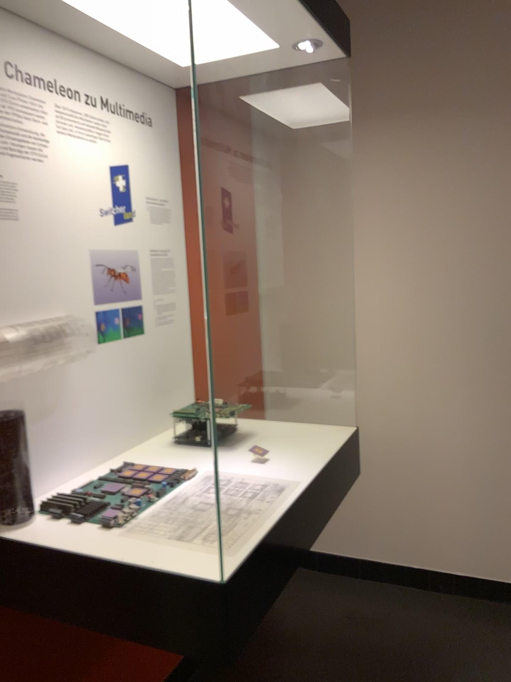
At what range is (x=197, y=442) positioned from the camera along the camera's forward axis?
163 cm

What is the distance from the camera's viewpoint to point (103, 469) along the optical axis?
148 cm

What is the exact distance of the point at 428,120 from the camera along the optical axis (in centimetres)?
220

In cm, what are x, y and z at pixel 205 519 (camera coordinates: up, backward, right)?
(-37, -114, -10)

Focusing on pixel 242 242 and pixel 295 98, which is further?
pixel 242 242

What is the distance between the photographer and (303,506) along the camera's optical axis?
128cm

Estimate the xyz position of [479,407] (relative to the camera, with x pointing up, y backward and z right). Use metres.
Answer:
(-0.30, -2.28, 0.90)

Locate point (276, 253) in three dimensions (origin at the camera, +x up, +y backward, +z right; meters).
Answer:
(0.36, -2.54, 0.10)

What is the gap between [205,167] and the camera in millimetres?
2131

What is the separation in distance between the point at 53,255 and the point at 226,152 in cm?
108

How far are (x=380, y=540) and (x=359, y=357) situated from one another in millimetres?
815

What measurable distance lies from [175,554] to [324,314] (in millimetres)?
1590

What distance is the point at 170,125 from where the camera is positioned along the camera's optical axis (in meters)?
1.90

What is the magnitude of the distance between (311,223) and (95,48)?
4.02 feet

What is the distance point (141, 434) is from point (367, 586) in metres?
1.33

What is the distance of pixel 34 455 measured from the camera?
4.35ft

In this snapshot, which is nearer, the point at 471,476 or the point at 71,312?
the point at 71,312

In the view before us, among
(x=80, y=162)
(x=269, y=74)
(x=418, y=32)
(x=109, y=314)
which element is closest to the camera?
(x=109, y=314)

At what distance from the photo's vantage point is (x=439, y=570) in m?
2.41

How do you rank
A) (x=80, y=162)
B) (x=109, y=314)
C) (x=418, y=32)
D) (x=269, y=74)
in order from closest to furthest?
(x=109, y=314) < (x=80, y=162) < (x=269, y=74) < (x=418, y=32)

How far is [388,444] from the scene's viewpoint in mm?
2438

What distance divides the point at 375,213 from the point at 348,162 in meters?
0.24

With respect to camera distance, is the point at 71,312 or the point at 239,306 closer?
the point at 71,312
